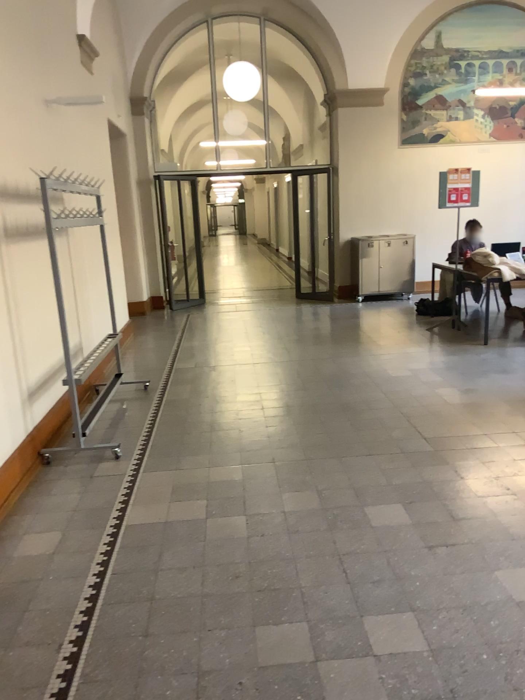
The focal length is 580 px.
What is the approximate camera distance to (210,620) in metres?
2.19

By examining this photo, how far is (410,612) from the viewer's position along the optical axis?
2.17 meters

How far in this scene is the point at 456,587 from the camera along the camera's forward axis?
228 cm

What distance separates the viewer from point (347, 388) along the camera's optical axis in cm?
481

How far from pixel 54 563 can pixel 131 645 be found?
2.27ft

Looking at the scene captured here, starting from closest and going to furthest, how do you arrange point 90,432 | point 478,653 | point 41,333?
point 478,653 < point 41,333 < point 90,432

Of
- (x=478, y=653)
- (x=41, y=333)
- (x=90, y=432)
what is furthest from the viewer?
(x=90, y=432)

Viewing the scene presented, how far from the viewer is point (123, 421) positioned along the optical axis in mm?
4324

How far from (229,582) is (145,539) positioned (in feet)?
1.83

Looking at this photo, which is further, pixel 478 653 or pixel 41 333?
pixel 41 333

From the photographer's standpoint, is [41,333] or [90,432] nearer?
[41,333]

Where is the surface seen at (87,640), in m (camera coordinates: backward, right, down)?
(-2.12, -0.64, 1.09)

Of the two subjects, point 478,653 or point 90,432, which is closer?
point 478,653

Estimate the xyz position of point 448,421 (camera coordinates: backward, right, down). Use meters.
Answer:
(-4.02, 1.30, 0.55)

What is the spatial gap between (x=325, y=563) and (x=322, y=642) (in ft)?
1.51

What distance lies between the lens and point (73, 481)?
3.38 metres

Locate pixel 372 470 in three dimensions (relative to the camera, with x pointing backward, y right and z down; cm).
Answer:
(-336, 64, 74)

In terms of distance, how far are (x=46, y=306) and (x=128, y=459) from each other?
1.15m

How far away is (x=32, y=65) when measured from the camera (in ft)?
13.4

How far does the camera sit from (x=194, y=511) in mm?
3000

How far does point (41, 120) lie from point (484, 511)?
3.96 m

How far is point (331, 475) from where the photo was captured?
332cm

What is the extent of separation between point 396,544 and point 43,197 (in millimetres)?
2541
